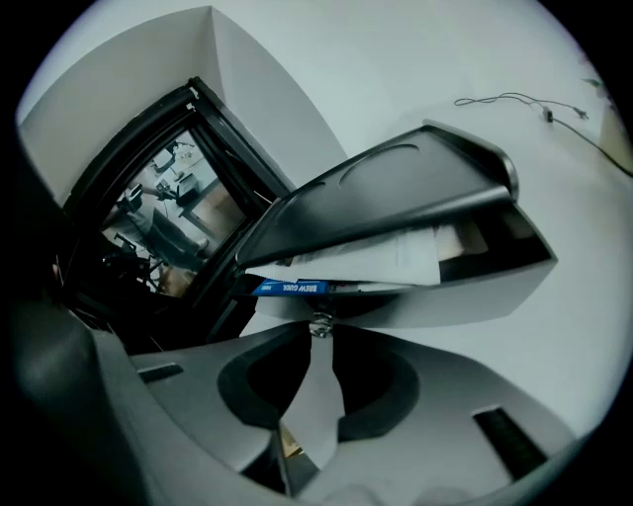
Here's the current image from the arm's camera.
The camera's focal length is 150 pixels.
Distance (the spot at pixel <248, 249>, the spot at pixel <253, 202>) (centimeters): 65
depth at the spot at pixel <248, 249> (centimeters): 17
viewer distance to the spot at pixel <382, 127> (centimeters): 40
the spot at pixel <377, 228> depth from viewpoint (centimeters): 8
